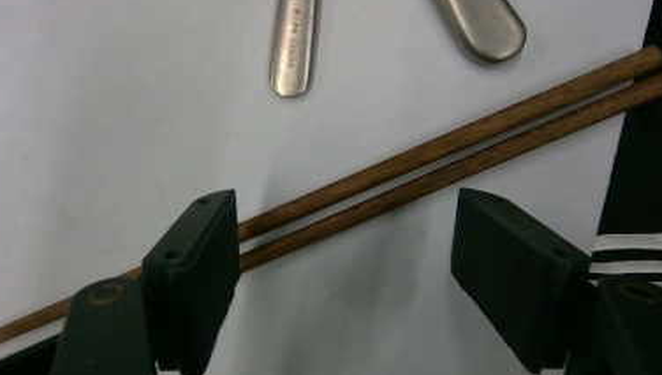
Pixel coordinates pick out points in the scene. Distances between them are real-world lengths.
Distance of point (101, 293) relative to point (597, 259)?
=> 0.214 meters
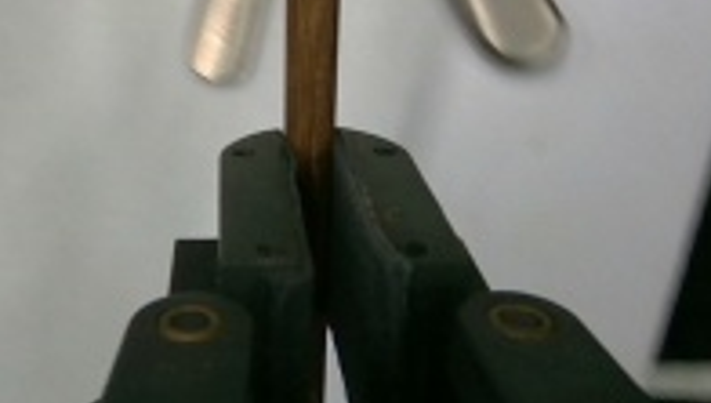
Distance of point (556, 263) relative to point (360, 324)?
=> 0.099 meters
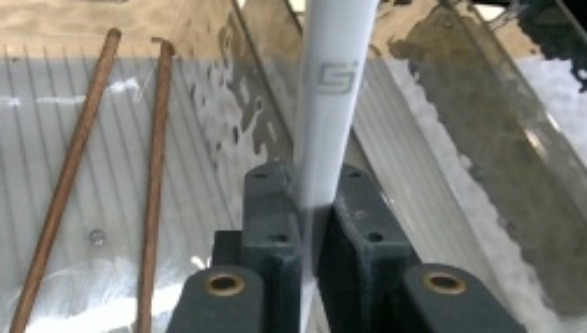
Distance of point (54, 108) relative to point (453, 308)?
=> 0.249 meters
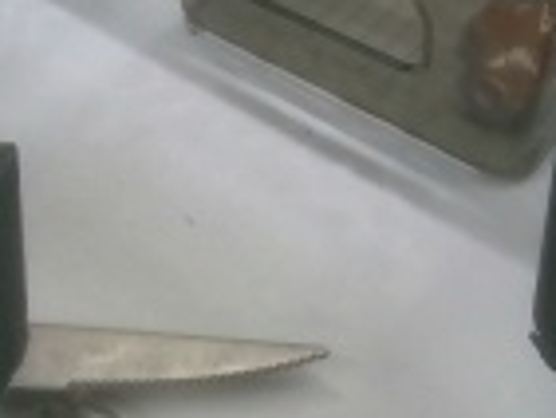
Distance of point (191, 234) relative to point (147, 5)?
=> 0.120 meters
